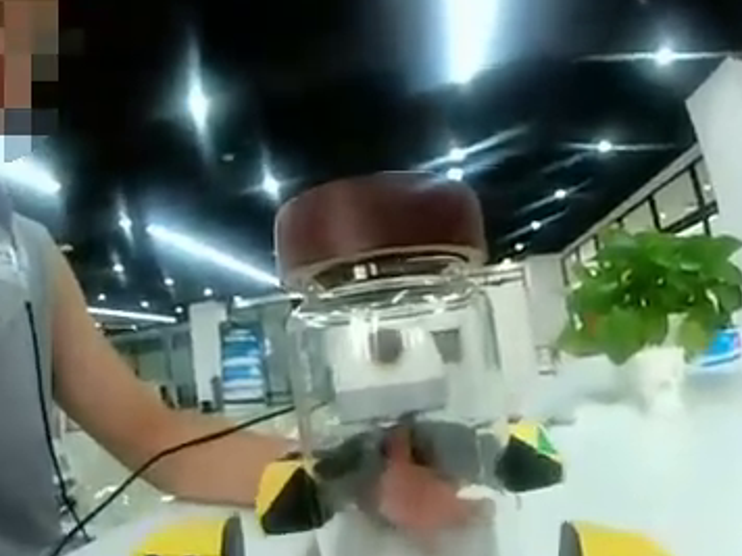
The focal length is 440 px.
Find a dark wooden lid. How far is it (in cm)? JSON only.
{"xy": [347, 221], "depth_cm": 12.6}
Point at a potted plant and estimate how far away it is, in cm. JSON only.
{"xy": [657, 294], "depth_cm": 59.1}
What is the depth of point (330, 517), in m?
0.127
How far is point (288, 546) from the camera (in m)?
0.265
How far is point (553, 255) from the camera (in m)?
6.183
